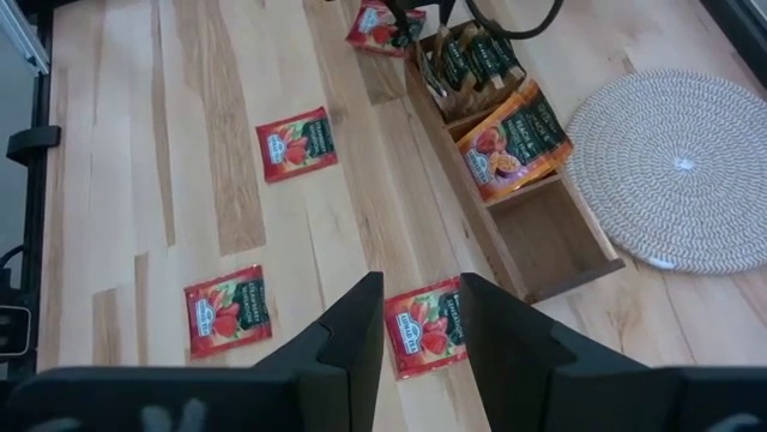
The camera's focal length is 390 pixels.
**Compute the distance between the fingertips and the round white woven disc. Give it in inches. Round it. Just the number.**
13

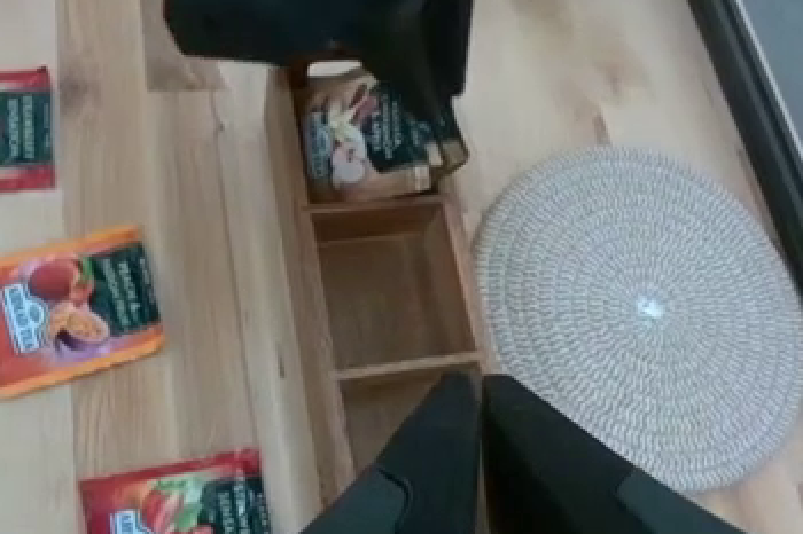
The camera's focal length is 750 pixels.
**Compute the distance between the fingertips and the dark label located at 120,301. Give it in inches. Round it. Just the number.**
11

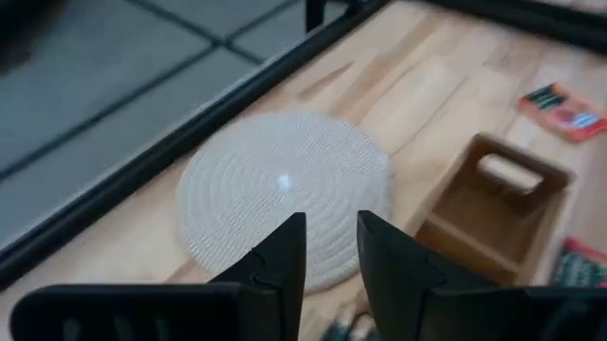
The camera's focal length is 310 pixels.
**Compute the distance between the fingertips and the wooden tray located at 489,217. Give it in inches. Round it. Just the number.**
8

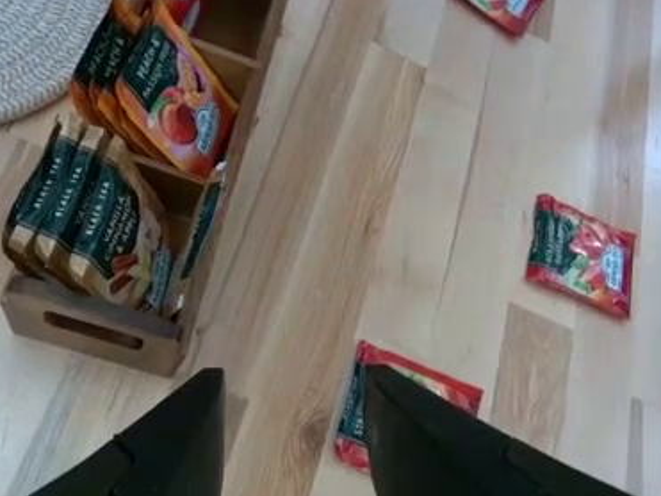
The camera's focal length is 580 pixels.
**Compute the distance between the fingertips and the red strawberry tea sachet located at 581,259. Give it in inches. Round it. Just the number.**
13

